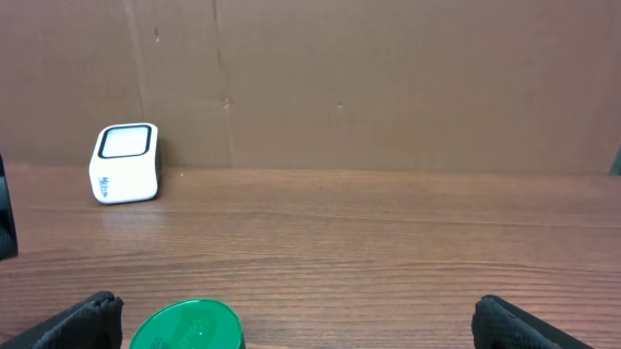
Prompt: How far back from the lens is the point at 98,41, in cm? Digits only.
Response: 56.7

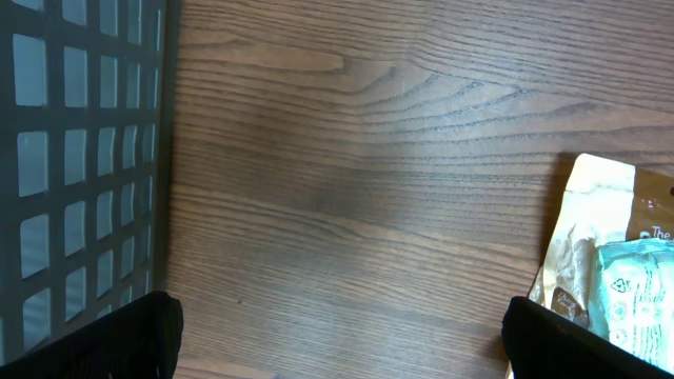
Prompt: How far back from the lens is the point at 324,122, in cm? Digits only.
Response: 26.9

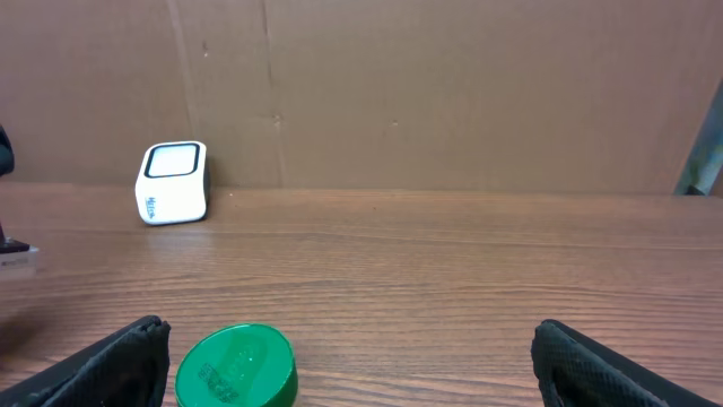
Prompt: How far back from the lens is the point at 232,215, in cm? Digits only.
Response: 55.2

